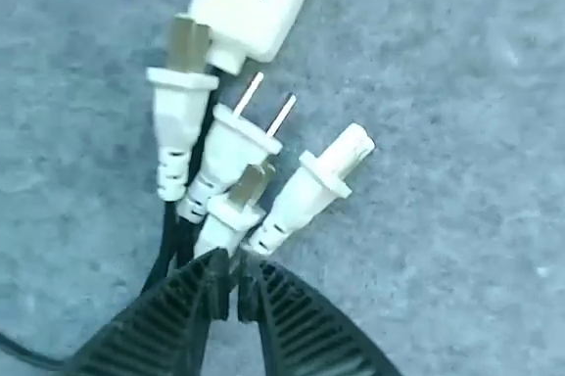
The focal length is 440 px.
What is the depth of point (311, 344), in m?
0.09
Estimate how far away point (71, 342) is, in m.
0.16
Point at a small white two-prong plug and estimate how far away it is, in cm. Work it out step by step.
Location: (235, 212)
Endpoints: (215, 196), (252, 226)
Span in pixels = √((252 - 215)² + (226 - 196)²) = 48 px
Physical span ≈ 1.5 cm
Distance = focal length × physical span / span in pixels = 440 × 1.5 / 48 = 13.8 cm
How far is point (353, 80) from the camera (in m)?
0.14
